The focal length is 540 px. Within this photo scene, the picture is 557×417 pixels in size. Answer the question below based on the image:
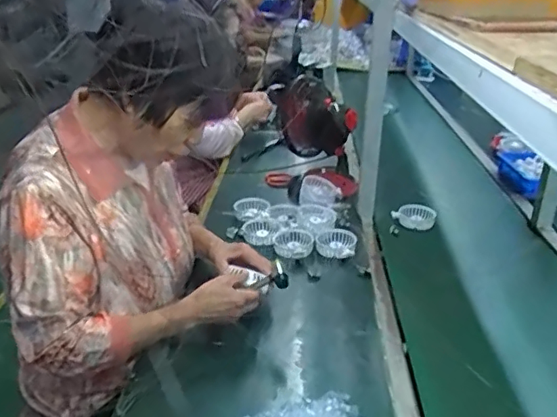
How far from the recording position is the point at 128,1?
2.717 feet

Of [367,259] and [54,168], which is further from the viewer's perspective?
[367,259]

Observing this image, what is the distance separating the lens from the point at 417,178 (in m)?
2.230

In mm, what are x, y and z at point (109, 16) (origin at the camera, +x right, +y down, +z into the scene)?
(-260, -296, 844)

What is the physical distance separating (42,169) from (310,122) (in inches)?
39.11

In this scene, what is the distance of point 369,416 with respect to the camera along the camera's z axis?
81.3cm

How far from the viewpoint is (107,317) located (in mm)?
893

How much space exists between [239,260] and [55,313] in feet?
1.238

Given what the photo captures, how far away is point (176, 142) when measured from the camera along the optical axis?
918mm

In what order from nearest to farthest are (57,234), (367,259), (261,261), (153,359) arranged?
(57,234)
(153,359)
(261,261)
(367,259)

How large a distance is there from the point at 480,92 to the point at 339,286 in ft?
2.140

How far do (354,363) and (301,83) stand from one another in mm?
1011

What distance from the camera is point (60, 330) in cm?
84.3

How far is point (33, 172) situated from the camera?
814mm

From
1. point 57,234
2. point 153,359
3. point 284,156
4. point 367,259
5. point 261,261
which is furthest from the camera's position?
point 284,156

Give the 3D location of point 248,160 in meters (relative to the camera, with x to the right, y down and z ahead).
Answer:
(-0.113, -0.178, 2.027)

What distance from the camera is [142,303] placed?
0.960m

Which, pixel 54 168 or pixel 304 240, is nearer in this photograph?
pixel 54 168

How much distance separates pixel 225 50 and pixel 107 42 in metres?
0.185

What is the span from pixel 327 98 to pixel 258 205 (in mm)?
392

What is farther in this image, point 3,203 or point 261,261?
point 261,261

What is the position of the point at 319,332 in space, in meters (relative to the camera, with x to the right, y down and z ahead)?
(0.080, 0.238, 1.048)

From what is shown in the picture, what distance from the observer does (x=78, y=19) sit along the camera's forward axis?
866 mm
